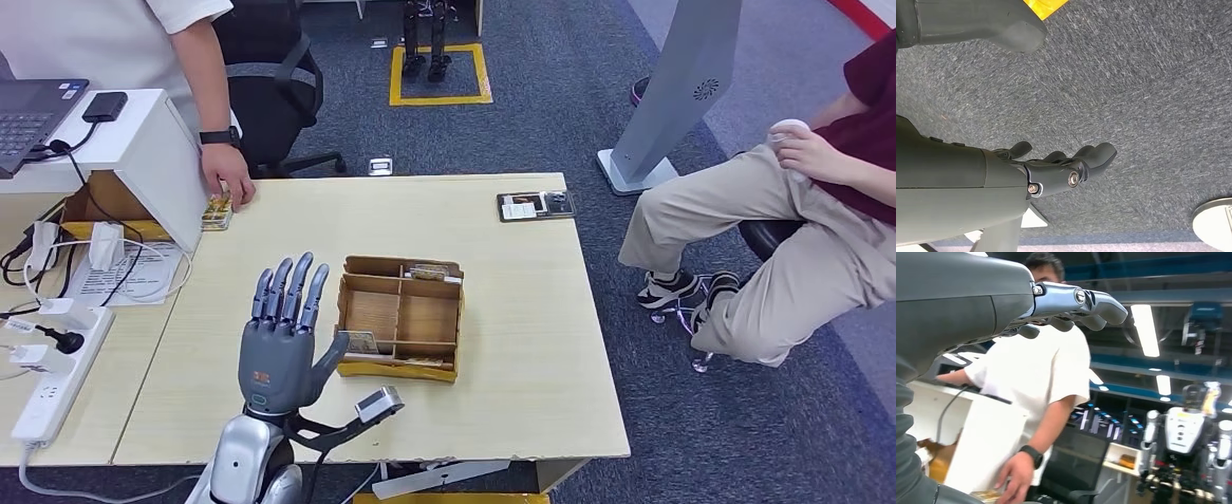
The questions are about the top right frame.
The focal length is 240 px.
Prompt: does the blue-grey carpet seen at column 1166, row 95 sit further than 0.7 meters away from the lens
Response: No

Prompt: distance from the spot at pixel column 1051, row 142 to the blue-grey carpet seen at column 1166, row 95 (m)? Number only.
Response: 0.247

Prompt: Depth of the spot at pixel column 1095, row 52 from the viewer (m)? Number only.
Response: 0.379

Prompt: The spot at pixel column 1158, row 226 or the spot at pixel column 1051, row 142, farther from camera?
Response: spot at pixel column 1158, row 226

